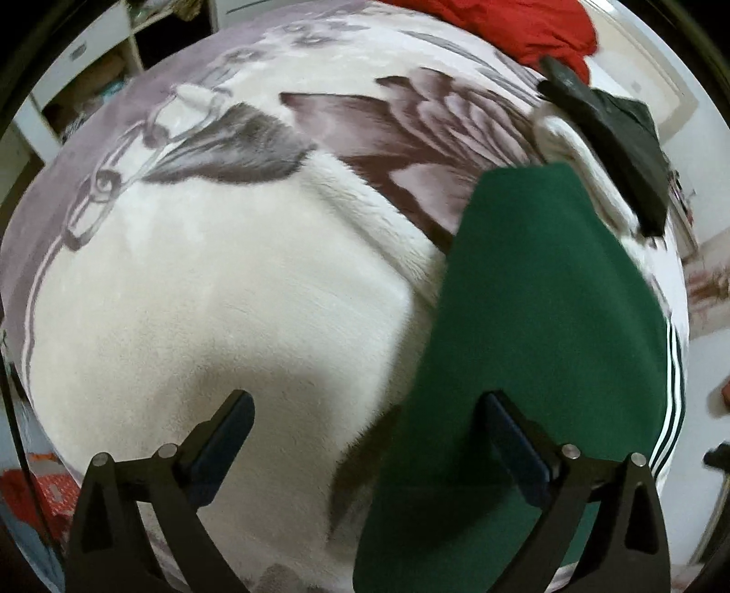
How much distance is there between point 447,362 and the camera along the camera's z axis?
118 millimetres

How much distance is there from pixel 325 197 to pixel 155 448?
0.217 m

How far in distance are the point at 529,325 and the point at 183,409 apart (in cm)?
20.5

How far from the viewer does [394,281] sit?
186mm

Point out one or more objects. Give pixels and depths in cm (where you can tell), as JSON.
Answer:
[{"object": "dark garment", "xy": [615, 151]}, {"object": "red cloth", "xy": [510, 23]}, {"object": "pale plush blanket", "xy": [205, 297], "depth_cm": 16.3}, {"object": "green garment", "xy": [539, 319], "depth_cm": 12.0}]

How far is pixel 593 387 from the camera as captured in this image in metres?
0.111

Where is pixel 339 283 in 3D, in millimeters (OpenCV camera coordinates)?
(-18, -16, 179)

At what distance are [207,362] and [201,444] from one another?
0.101 m

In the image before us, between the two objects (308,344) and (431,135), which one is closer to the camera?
(308,344)

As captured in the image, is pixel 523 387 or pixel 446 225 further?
pixel 446 225

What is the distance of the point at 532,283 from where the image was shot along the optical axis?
125mm

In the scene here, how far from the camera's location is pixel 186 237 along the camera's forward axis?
17.1cm

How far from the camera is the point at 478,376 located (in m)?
0.112

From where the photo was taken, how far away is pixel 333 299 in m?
0.176

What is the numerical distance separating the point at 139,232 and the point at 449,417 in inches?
9.90

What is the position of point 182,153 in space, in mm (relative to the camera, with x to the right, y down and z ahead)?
(-176, -149, 193)

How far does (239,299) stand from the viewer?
0.546ft

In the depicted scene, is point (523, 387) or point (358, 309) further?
point (358, 309)
